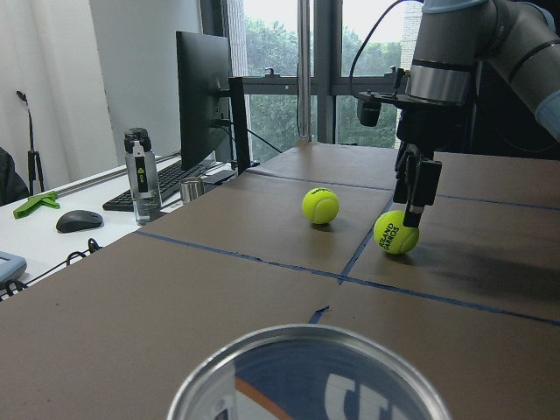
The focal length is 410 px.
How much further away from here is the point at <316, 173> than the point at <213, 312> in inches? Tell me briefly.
About 21.7 inches further away.
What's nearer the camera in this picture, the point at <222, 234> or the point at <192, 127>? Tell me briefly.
I'd say the point at <222, 234>.
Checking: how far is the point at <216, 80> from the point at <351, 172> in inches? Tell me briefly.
Somewhere around 18.6 inches.
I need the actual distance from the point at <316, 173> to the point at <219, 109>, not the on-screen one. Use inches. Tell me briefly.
Roughly 14.8 inches.
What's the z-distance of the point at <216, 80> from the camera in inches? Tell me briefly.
That's 46.1 inches.
